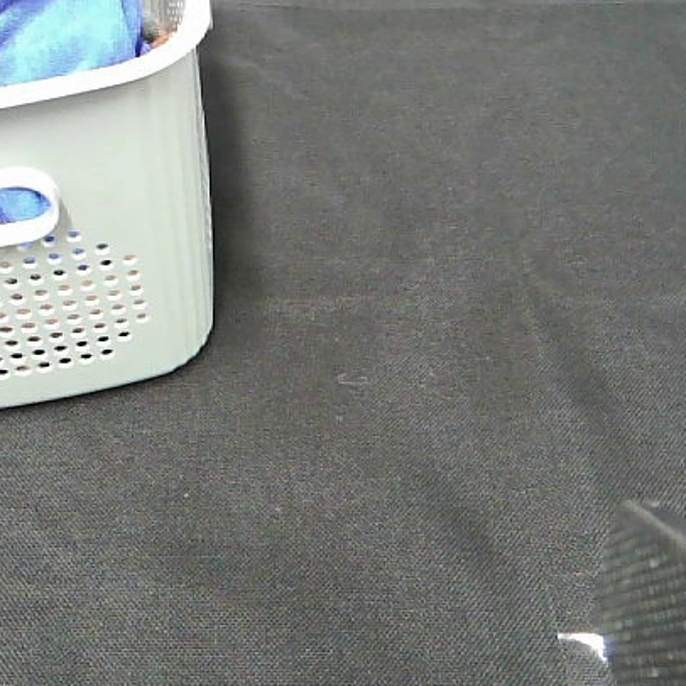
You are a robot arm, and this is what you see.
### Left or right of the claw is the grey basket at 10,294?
left

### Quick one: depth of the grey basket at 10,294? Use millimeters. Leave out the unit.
368

